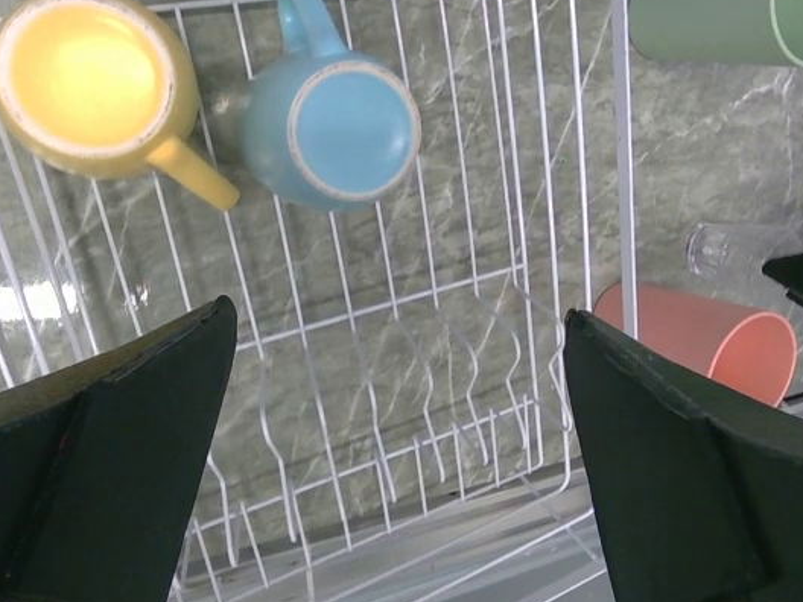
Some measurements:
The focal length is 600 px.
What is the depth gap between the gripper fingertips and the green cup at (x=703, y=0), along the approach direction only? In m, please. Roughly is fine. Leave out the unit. 0.28
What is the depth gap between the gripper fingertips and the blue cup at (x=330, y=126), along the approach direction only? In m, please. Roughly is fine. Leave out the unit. 0.11
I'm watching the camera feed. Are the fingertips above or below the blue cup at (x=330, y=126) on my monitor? below
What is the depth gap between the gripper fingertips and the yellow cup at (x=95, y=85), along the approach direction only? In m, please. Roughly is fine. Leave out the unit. 0.09
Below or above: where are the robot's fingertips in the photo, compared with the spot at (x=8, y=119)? below
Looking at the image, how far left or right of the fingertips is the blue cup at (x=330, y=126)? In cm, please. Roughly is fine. left 3
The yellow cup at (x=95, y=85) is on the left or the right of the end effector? left
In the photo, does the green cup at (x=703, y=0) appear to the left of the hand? nope
